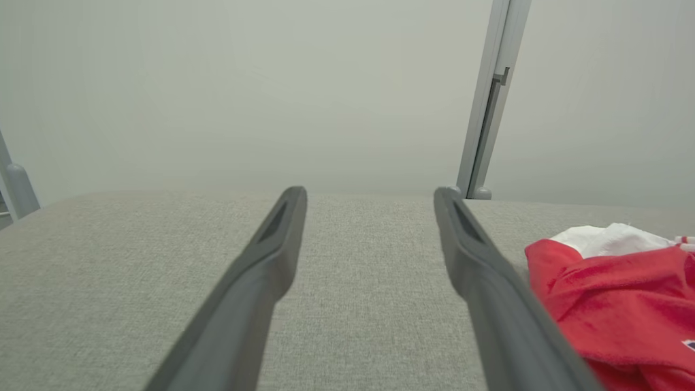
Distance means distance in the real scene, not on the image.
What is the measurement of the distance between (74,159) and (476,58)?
2.784ft

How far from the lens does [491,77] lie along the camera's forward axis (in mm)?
605

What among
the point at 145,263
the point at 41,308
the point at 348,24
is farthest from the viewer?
the point at 348,24

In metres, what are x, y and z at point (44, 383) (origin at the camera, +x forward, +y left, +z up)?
(0.211, 0.180, -0.112)

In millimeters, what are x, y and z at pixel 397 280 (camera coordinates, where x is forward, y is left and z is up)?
(283, -42, -71)

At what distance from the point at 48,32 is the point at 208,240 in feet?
1.954

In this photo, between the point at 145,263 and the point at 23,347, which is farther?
the point at 145,263

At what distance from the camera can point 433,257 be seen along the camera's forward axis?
30.9 centimetres

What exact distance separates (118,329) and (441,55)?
59.1 centimetres

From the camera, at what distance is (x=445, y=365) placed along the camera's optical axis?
8.51 inches

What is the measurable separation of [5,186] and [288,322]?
35.38 inches

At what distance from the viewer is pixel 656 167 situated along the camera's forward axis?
66.2 centimetres

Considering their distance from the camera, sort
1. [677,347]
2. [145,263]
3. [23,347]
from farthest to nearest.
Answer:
1. [145,263]
2. [23,347]
3. [677,347]

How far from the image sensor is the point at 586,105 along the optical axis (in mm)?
611

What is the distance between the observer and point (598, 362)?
18.8 cm

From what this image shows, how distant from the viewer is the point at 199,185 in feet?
2.450

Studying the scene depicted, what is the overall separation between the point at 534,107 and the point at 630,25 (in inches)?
8.65

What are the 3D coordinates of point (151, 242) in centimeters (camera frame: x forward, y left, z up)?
(33.5, 18.5, -4.4)

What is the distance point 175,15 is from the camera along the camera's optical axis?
0.585 meters

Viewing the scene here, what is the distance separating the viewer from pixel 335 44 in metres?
0.591

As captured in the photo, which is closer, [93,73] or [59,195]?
[93,73]

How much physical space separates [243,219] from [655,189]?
87.8 cm

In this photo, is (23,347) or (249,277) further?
(23,347)
